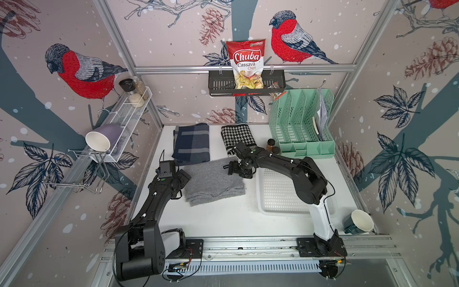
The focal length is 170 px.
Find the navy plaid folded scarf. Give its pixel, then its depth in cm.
(193, 140), 111.8 cm
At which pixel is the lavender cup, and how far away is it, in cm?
(109, 135), 62.0 cm
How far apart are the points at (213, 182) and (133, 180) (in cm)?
45.8
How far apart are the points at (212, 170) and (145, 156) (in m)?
0.489
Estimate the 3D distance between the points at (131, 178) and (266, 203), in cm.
74.0
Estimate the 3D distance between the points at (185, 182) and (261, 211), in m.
0.367
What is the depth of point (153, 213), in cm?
47.3
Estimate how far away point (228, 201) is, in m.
0.884
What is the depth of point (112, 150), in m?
0.643
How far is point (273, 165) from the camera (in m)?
0.633
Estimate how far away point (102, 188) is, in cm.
65.0
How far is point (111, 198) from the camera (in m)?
0.805
